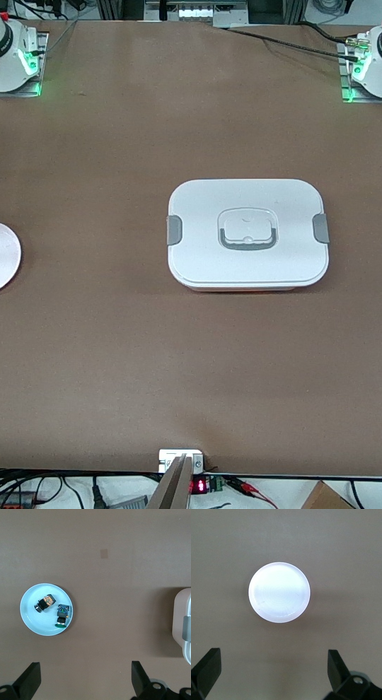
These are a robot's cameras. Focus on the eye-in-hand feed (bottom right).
(1) Is the empty pale pink plate at pixel (279, 592) less than 90 cm from the gripper's fingertips? Answer yes or no.
Solution: yes
